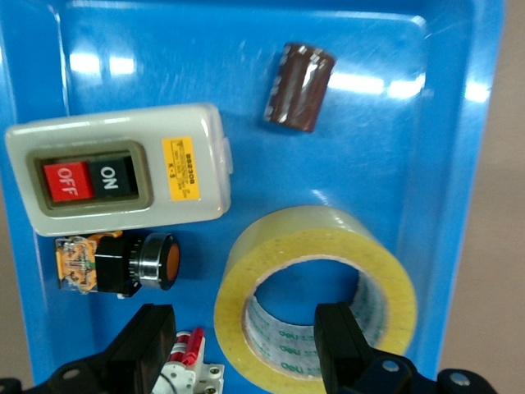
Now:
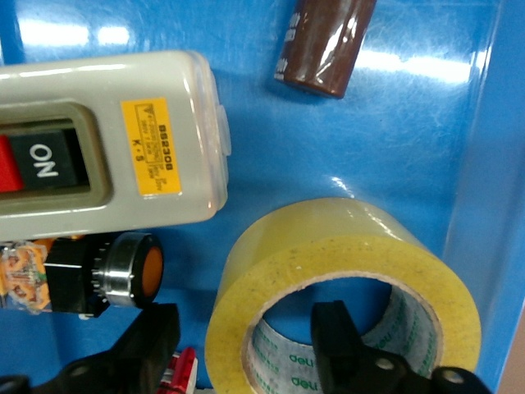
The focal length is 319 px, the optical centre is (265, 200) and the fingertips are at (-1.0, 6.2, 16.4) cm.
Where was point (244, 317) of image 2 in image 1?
[242, 290]
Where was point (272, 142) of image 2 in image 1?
[263, 164]
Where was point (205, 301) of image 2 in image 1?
[212, 288]
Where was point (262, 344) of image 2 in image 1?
[256, 319]
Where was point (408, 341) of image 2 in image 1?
[368, 314]
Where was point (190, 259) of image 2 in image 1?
[201, 254]
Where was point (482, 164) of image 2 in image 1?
[421, 179]
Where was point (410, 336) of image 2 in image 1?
[369, 310]
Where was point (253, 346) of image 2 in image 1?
[250, 318]
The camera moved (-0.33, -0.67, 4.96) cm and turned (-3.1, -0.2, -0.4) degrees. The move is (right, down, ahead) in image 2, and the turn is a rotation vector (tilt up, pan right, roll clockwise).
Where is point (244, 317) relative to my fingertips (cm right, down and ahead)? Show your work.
Same point in image 1: (242, 290)
Lens distortion: small
With the camera's turn undone = (242, 290) rotated by (3.1, 0.2, 0.4) degrees = (243, 271)
Disparity in y = 271 - 317 = -46 px
Pixels from centre = 271 - 200 = 71 px
Depth = (focal length * move down - pixels from centre * move ahead) / disparity = (319 * (-0.67) - 71 * 4.96) / (-46) = (-213.73 - 352.16) / (-46) = -565.89 / (-46) = 12.3 cm
Right of the camera = (x - centre x) * depth / focal length = (244 - 265) * 12.3 / 319 = -0.8 cm
Down from the camera = (y - centre y) * depth / focal length = (317 - 200) * 12.3 / 319 = 4.5 cm
From the fingertips = (right, down, depth) - fingertips = (-0.8, 4.5, 12.3) - (-1.0, 6.2, 16.4) = (0.2, -1.7, -4.1) cm
Between the fingers? no
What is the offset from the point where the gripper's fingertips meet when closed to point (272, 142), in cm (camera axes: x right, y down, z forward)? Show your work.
Same point in image 1: (263, 164)
Lens distortion: small
With the camera's turn undone = (263, 164) rotated by (3.1, 0.2, 0.4) degrees = (264, 146)
Disparity in x = 264 - 272 = -8 px, too small to triangulate
Depth ~ 15.2 cm
Right of the camera = (x - centre x) * depth / focal length = (272 - 265) * 15.2 / 319 = 0.3 cm
Down from the camera = (y - centre y) * depth / focal length = (142 - 200) * 15.2 / 319 = -2.8 cm
From the fingertips = (right, down, depth) - fingertips = (0.3, -2.8, 15.2) - (-1.0, 6.2, 16.4) = (1.3, -9.0, -1.2) cm
Between the fingers? no
